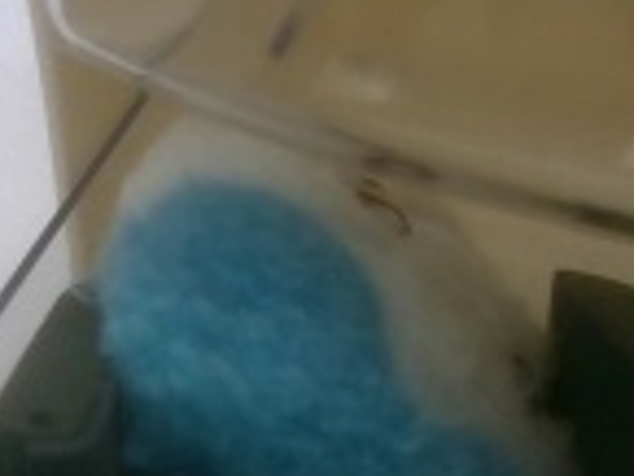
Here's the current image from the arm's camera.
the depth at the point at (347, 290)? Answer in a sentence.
It's roughly 8.0 cm from the lens.
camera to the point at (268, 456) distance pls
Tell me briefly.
Close to 7.7 cm.
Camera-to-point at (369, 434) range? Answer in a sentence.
The point at (369, 434) sits about 7.8 cm away.
